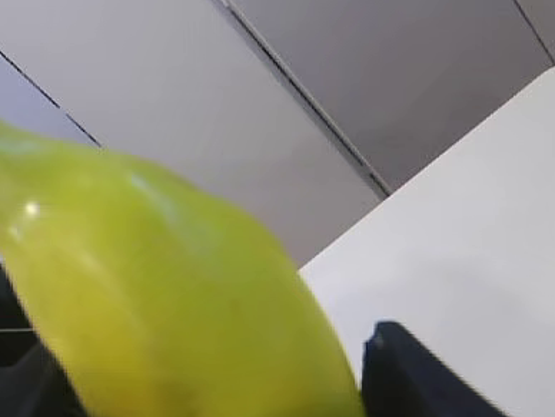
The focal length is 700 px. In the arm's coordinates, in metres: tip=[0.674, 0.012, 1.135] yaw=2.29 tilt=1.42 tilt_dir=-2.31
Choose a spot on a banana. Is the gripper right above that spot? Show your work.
Banana: at (182, 340)
Where the gripper would land: (219, 343)
Gap right in the image ~ 0.009 m (measured parallel to the ground, though from here the point appears left of the landing spot)
Gap up in the image ~ -0.020 m
Image right, in the arm's axes = (cos(yaw), sin(yaw)) = (cos(2.29), sin(2.29)) = (-0.659, 0.752)
Image up, in the arm's axes = (-sin(yaw), cos(yaw)) = (-0.752, -0.659)
Move = gap right * image right + gap up * image up = 0.009 * (-0.659, 0.752) + (-0.020) * (-0.752, -0.659) = (0.009, 0.020) m
Target = tip + move = (0.674, 0.012) + (0.009, 0.020) = (0.683, 0.032) m
Distance to move = sqrt(0.009**2 + 0.020**2) = 0.022 m
Lined up (within 0.02 m)? 0.022 >= 0.02, so no
